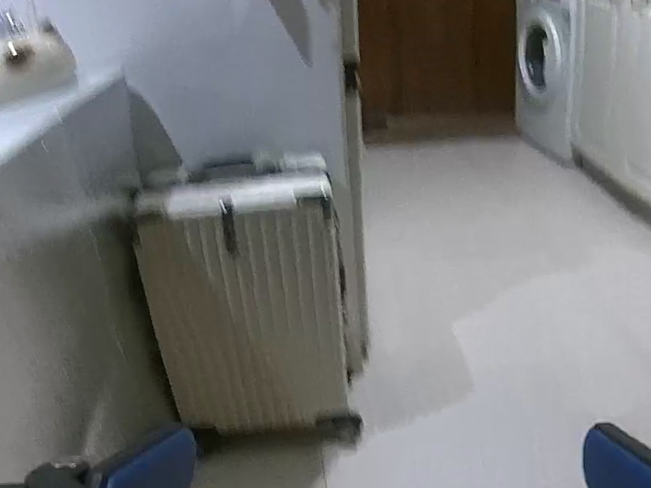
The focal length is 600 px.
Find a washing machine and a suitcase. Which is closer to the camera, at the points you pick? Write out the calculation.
Washing machine: at (548, 56), depth ≈ 253.1 cm
Suitcase: at (238, 246), depth ≈ 95.2 cm
Compare the depths: 95.2 < 253.1
Closer: suitcase
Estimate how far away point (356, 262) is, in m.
1.247
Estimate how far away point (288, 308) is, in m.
1.022
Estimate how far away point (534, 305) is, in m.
1.630
